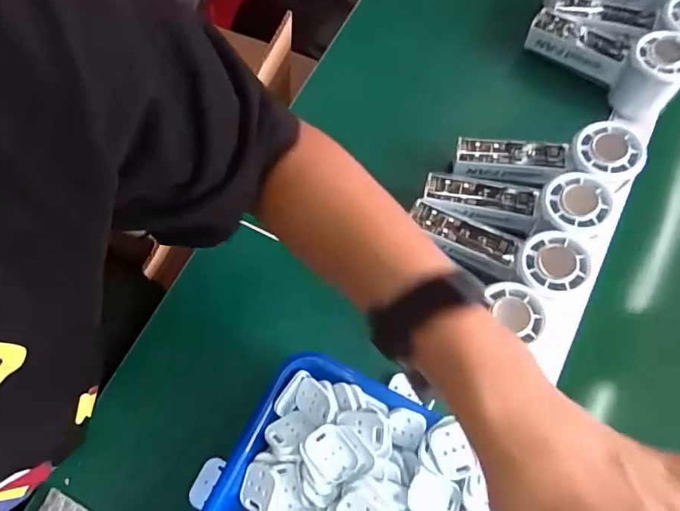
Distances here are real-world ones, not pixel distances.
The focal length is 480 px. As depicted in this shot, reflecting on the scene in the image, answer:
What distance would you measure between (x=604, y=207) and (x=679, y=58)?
0.575ft

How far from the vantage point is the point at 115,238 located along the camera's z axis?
482 millimetres

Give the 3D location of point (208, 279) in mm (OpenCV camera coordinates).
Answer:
(-126, 24, 451)

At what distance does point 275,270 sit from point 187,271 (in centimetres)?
8.3

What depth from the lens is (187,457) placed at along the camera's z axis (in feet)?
1.33

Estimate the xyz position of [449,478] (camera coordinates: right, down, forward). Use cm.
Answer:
(8.1, 16.7, 35.1)

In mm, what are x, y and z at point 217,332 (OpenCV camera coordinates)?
(-117, 75, 448)

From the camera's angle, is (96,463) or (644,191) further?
(644,191)

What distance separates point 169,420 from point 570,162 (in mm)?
424

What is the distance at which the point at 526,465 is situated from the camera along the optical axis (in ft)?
0.70

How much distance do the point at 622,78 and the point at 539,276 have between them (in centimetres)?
23.9

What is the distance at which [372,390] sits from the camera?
376 mm

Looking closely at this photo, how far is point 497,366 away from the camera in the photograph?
0.23m

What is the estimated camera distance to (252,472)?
36.0 cm

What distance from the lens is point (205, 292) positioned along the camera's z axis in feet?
1.48

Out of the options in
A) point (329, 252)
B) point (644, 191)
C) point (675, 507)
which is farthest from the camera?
point (644, 191)

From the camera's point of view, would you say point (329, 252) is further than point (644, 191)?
No

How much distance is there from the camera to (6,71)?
6.49 inches

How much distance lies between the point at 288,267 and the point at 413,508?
0.23 metres

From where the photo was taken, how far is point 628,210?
57.14 inches

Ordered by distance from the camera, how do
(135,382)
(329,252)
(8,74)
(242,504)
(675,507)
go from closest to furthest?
(8,74), (675,507), (329,252), (242,504), (135,382)

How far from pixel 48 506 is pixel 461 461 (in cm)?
32.2

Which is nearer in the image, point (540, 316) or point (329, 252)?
point (329, 252)
